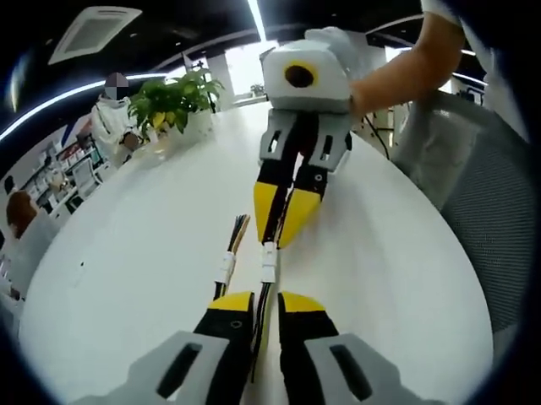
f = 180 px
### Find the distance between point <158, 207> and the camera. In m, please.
~0.284 m.

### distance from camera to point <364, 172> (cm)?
~25.2 cm.

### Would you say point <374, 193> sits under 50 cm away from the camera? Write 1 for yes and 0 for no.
1

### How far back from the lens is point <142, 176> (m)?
~0.478 m.

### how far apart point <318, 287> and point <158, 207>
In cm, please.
~29.4 cm.

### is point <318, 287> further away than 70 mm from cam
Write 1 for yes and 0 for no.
1

